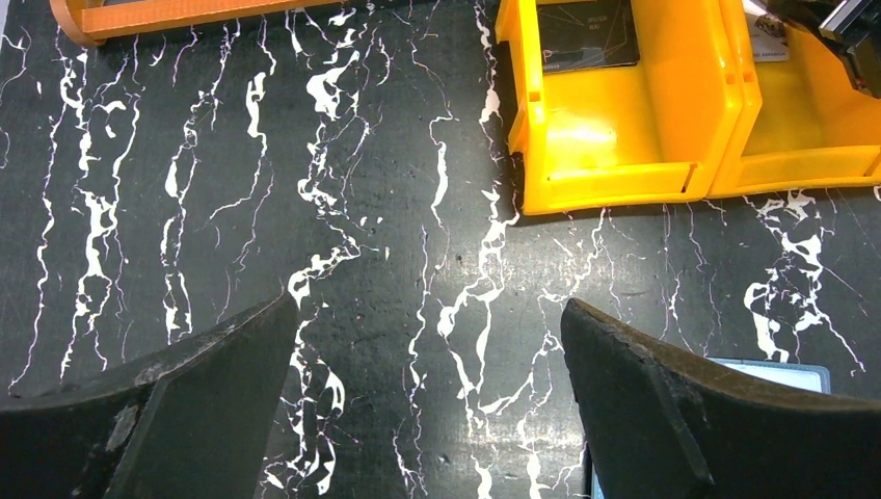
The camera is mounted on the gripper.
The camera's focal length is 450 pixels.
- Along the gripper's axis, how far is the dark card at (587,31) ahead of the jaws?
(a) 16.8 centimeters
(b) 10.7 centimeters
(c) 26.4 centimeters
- c
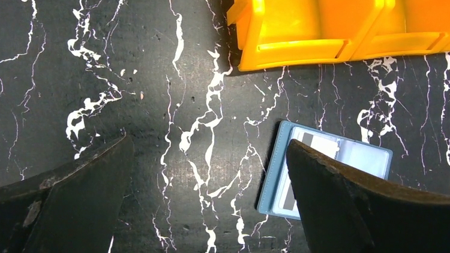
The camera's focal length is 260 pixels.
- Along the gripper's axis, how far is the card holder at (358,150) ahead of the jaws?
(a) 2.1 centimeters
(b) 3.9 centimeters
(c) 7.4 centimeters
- c
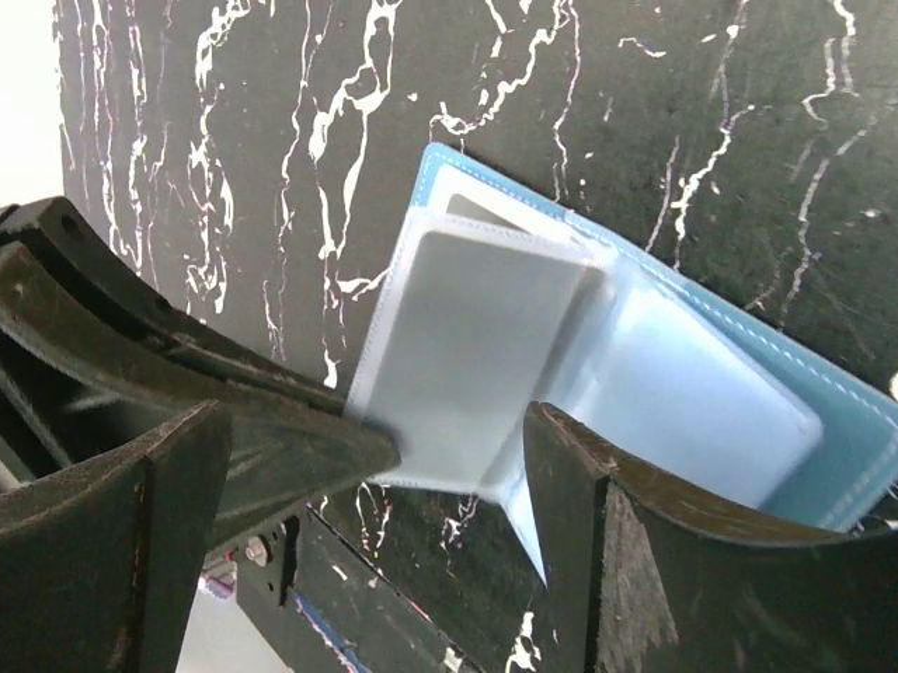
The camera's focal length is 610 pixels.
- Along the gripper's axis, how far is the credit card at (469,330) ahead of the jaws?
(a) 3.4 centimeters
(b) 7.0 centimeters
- a
